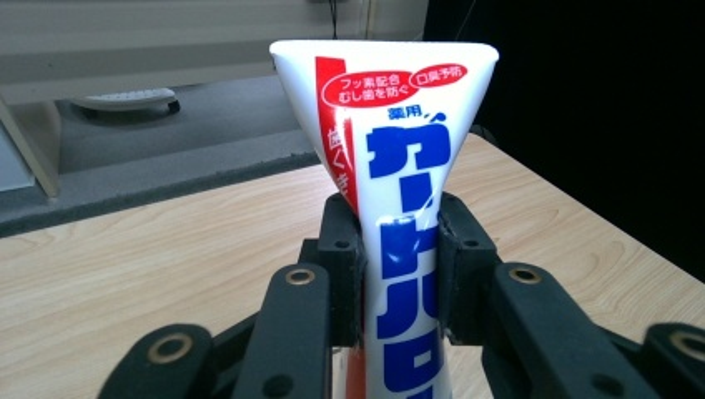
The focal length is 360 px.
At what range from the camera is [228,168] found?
146.6 centimetres

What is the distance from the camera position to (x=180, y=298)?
0.27m

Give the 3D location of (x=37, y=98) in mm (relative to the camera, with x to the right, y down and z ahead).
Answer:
(-938, -300, 1065)

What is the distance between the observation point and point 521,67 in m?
0.93

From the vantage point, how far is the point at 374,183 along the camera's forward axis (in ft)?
0.28

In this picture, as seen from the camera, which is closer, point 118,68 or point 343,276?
point 343,276

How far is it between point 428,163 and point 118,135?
1.85 meters

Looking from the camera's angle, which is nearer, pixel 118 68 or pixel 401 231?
pixel 401 231

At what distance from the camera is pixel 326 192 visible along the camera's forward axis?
1.270 ft

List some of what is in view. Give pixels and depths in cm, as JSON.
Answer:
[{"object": "white toothpaste tube", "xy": [399, 200], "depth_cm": 8.5}]

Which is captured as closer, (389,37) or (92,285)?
(92,285)

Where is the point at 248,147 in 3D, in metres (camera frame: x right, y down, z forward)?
(-0.462, -0.233, 1.600)

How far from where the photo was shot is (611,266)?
0.34 metres

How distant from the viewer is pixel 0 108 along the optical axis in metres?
1.04

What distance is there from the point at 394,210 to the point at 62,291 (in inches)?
11.66

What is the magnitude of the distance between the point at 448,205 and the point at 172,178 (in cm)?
148.2

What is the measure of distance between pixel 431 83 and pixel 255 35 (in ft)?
4.38

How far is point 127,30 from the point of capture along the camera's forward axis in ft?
3.50
